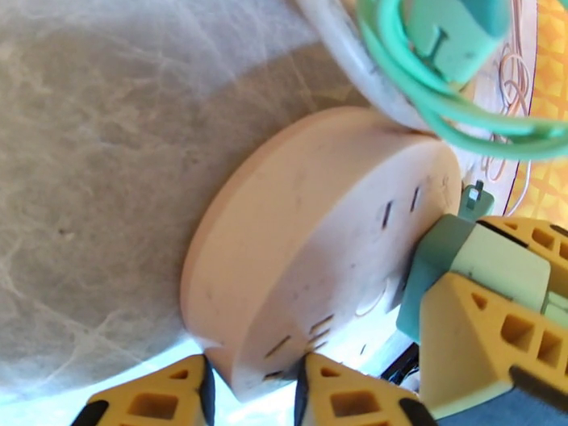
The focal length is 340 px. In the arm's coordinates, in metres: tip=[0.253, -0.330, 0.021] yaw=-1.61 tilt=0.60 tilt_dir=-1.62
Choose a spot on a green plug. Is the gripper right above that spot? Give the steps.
Green plug: at (459, 19)
Going straight down, the gripper lands at: (255, 361)
Offset right in the image ≈ 0.020 m
Offset up in the image ≈ 0.092 m
Image right, in the arm's axes = (cos(yaw), sin(yaw)) = (cos(-1.61), sin(-1.61)) = (-0.039, -0.999)
Image up, in the arm's axes = (-sin(yaw), cos(yaw)) = (0.999, -0.039)
Move = offset right × image right + offset up × image up = 0.020 × (-0.039, -0.999) + 0.092 × (0.999, -0.039) = (0.091, -0.024) m
New position = tip + move = (0.253, -0.330) + (0.091, -0.024) = (0.344, -0.354) m
Distance to move = √(0.091² + (-0.024)²) = 0.094 m
Lined up (within 0.02 m)? 0.094 ≥ 0.02, so no
